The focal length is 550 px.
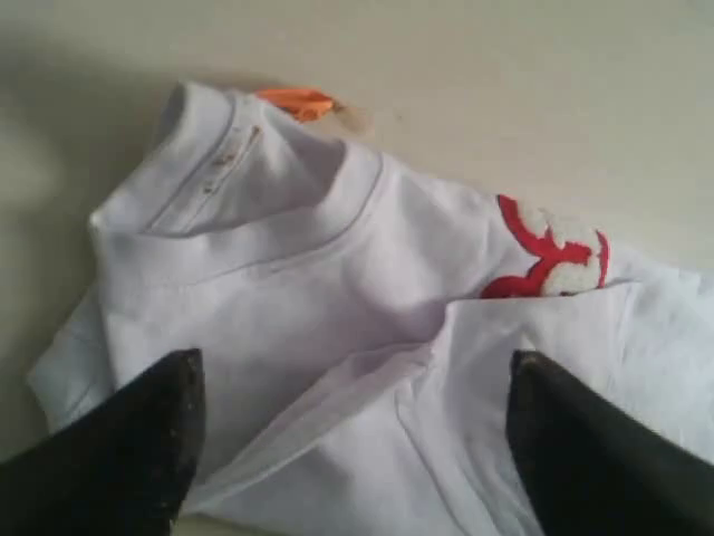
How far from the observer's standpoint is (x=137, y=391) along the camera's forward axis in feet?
0.311

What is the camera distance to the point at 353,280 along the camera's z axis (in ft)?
0.808

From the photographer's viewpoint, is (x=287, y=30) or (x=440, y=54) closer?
(x=287, y=30)

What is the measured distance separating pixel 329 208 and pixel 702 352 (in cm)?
27.4

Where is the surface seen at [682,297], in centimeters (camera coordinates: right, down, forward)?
(20.2, 3.3, 34.2)

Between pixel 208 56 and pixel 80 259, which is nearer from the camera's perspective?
pixel 80 259

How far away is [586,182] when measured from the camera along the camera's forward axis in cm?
38.1

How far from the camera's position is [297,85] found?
23.8 cm

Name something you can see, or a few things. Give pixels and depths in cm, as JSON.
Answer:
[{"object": "ribbed collar", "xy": [257, 223], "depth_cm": 21.8}, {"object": "orange neck tag", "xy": [297, 103], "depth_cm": 23.5}]

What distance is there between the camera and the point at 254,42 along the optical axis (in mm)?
227

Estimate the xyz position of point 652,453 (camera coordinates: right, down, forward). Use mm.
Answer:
(42, 29, 78)

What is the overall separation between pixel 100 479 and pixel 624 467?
0.229 ft

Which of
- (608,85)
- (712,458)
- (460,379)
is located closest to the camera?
(460,379)

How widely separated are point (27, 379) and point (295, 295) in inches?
3.81

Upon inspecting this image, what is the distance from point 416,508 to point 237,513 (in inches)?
3.73

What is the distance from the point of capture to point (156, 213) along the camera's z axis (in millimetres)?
195

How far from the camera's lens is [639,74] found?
0.447m

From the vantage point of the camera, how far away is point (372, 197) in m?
0.258
